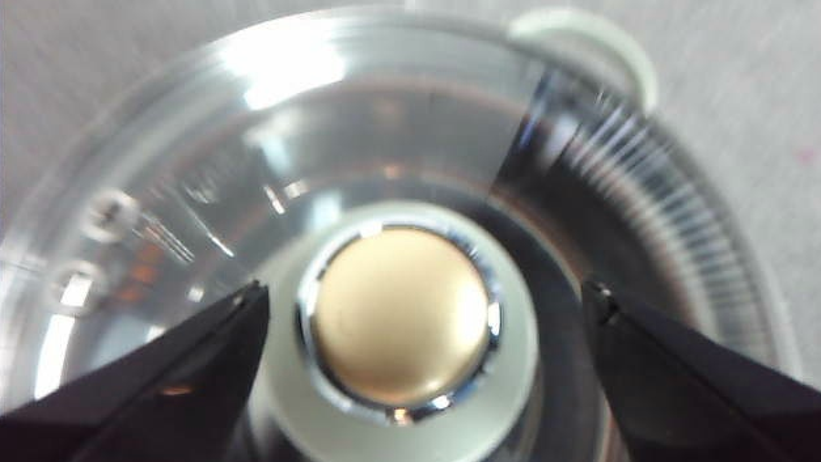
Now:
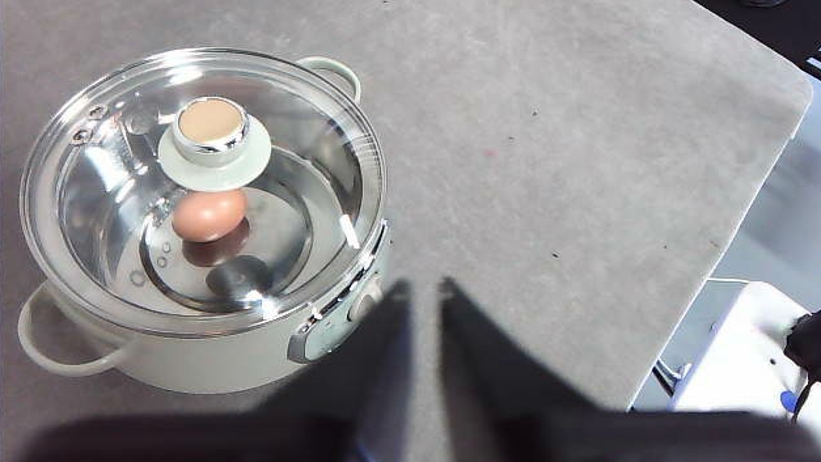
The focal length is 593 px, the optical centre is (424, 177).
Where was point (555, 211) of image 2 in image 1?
out of view
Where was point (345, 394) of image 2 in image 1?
on the gripper
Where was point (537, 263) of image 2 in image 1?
out of view
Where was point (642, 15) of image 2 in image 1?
out of view
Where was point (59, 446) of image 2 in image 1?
on the gripper
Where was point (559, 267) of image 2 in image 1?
out of view
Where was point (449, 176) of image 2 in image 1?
[741, 201]
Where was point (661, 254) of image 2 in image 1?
out of view
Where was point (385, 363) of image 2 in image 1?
on the gripper
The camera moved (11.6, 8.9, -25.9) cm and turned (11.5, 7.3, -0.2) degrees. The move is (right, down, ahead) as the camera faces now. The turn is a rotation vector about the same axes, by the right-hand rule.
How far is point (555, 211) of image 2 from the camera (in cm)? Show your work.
Match in image 1: out of view, so can't triangulate
Estimated depth ≈ 62.4 cm
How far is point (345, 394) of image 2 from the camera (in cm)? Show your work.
Match in image 1: it moves with the camera, so can't triangulate
Estimated depth ≈ 8.2 cm
